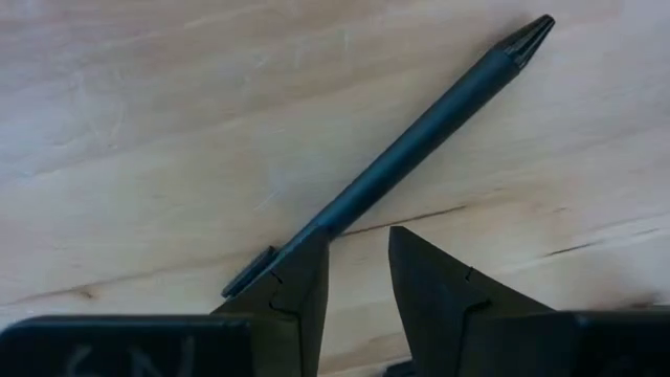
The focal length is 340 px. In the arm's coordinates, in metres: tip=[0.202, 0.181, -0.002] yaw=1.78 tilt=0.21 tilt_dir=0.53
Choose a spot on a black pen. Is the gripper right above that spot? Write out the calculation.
Black pen: at (387, 157)
Spot straight below the gripper: (361, 223)
Gap right in the image ≈ 0.007 m
Gap up in the image ≈ 0.026 m
Image right, in the arm's axes = (cos(yaw), sin(yaw)) = (cos(1.78), sin(1.78)) = (-0.208, 0.978)
Image up, in the arm's axes = (-sin(yaw), cos(yaw)) = (-0.978, -0.208)
Move = gap right × image right + gap up × image up = 0.007 × (-0.208, 0.978) + 0.026 × (-0.978, -0.208) = (-0.027, 0.001) m
Target = tip + move = (0.202, 0.181) + (-0.027, 0.001) = (0.175, 0.182) m
Length of the move = √((-0.027)² + 0.001²) = 0.027 m
Lined up (within 0.02 m)? 0.027 ≥ 0.02, so no
